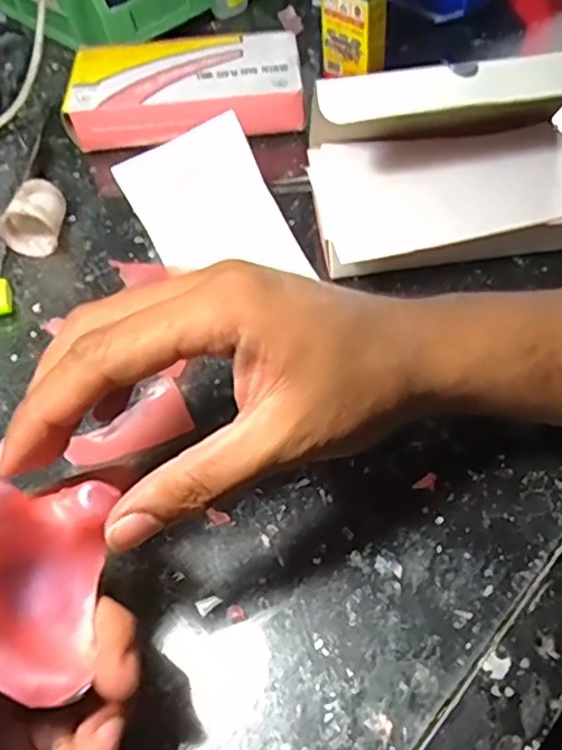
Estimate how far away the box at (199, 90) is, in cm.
43.5
